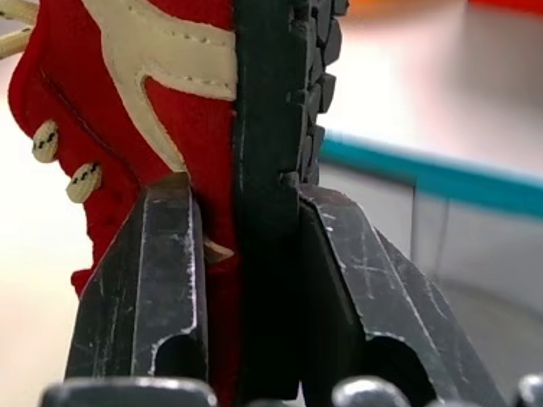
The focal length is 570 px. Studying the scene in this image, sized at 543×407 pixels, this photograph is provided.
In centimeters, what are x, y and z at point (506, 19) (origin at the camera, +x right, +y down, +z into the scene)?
(12.6, -10.0, 32.0)

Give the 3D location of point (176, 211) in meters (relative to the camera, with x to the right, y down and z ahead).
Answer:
(-0.013, 0.001, 0.077)

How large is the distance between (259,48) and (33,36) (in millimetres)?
54

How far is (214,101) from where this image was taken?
8.0 cm

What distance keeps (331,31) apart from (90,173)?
0.193 ft

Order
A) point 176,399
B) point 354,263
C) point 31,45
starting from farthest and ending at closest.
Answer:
point 31,45
point 354,263
point 176,399

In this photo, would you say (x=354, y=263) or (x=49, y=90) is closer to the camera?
(x=354, y=263)

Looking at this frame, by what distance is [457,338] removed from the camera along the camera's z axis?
0.07 m

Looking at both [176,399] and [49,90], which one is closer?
[176,399]

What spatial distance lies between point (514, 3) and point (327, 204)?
0.30m

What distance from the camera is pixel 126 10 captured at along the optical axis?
0.08 meters

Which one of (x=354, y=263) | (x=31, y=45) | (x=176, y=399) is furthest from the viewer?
(x=31, y=45)

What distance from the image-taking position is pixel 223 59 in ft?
0.25

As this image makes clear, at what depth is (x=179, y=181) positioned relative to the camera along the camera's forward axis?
0.280 feet

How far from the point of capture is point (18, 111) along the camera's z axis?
11.4 centimetres

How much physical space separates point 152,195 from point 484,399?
48 millimetres

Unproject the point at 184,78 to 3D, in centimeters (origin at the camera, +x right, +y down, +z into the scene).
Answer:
(-1.3, -1.8, 8.0)

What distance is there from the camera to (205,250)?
0.277ft

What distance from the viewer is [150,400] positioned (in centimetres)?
4.9

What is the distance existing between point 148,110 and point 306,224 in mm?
31

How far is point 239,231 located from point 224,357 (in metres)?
0.02

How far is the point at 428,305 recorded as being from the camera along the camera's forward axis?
0.223ft
